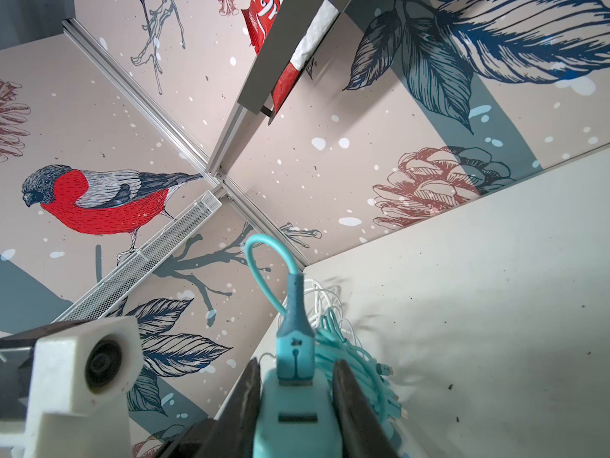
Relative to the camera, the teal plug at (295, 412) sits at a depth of 0.07 m.
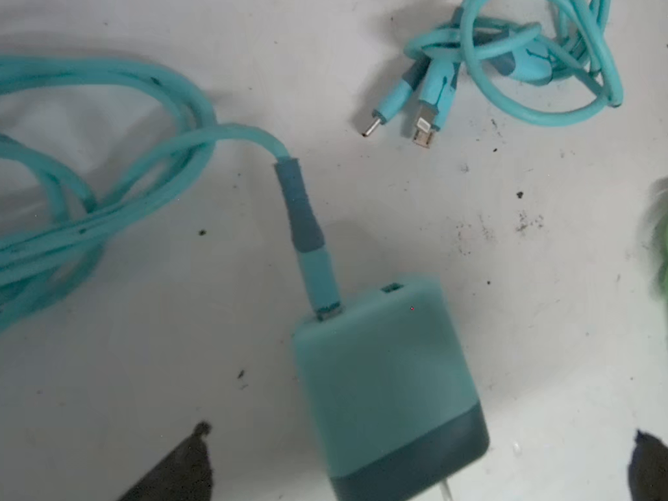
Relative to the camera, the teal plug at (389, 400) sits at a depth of 0.11 m.
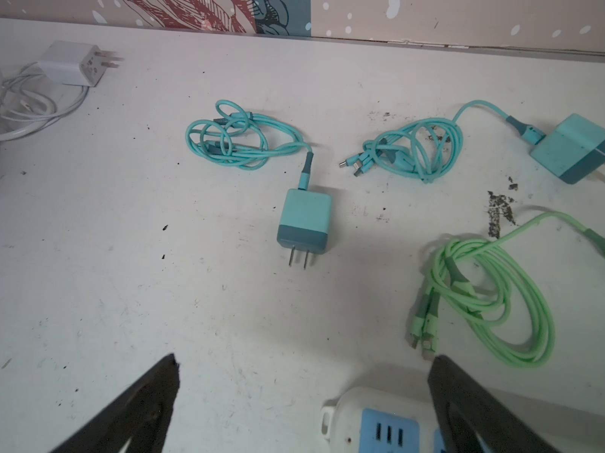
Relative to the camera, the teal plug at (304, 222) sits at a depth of 0.21 m.
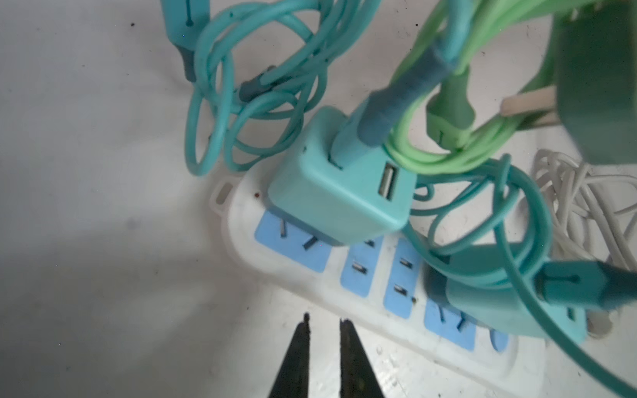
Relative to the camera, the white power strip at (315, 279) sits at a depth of 0.11 m.
